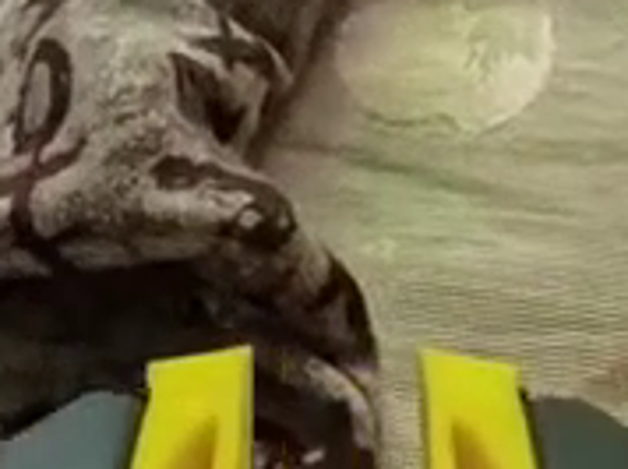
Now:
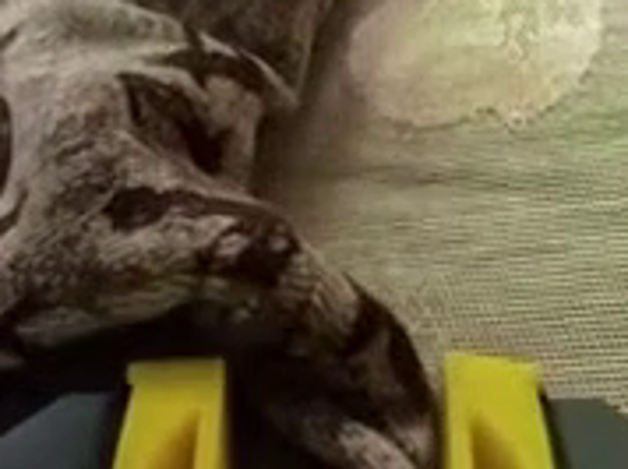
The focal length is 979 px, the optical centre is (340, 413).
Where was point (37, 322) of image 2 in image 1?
[78, 246]
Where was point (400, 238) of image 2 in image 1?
[359, 211]
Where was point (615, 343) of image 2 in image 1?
[515, 326]
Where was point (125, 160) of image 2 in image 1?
[171, 132]
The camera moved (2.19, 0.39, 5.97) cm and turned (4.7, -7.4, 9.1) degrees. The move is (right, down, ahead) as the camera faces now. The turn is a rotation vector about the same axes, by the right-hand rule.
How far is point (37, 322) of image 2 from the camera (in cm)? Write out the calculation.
In image 1: (78, 246)
Lens distortion: too large to triangulate
Estimated depth ≈ 18.4 cm
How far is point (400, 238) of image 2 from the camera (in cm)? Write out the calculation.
In image 1: (359, 211)
Lens distortion: small
With the camera's turn undone = (359, 211) rotated by (-4.7, 7.4, -9.1) degrees = (459, 281)
Shift in x = 459 - 400 = 59 px
Pixels from centre = 459 - 340 = 119 px
Depth = (focal length × move right - pixels from centre × move ahead) / shift = (979 × 2.19 - 119 × 5.97) / 59 = (2144.01 - 710.43) / 59 = 1433.58 / 59 = 24.3 cm
